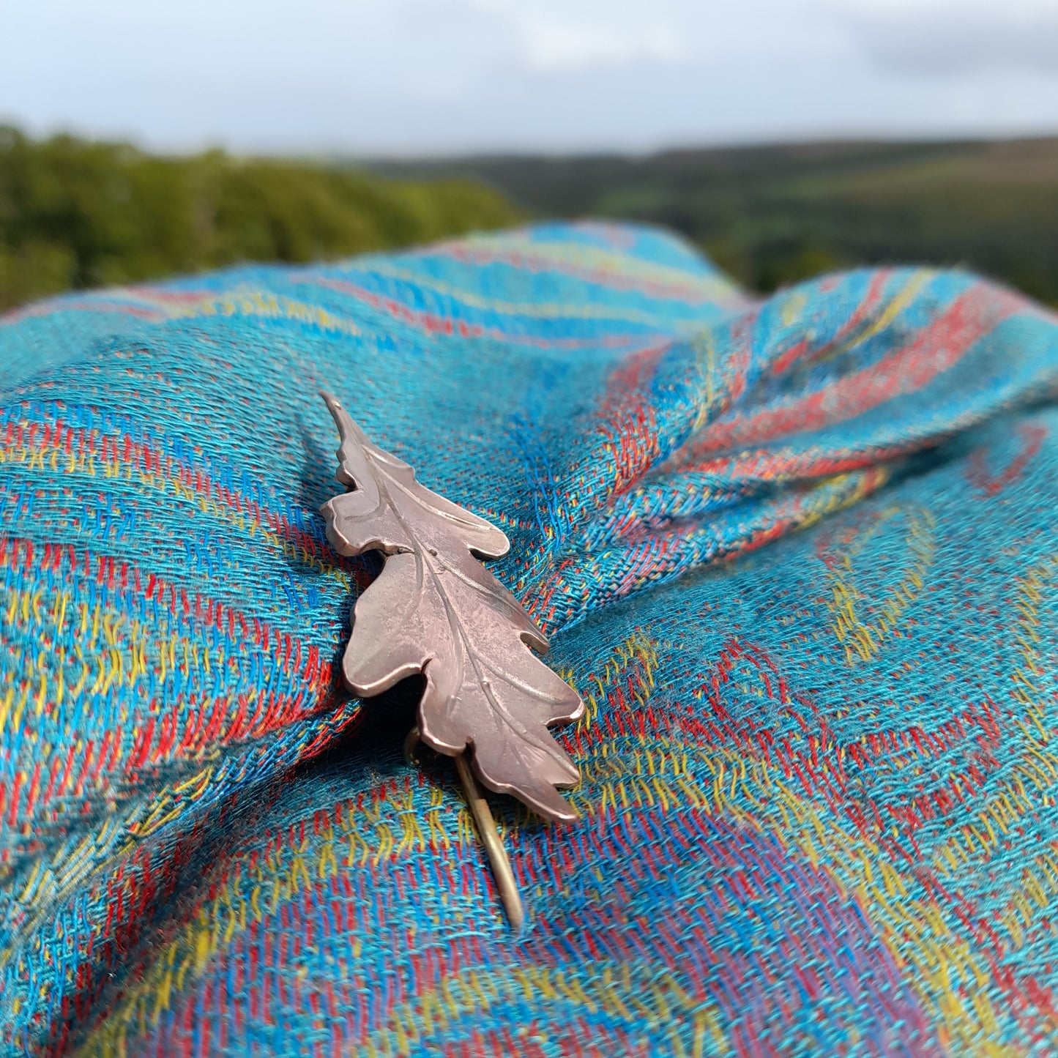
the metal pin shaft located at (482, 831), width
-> 0.002 m.
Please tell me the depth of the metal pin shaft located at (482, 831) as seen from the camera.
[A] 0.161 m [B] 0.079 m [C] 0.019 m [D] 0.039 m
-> [A] 0.161 m
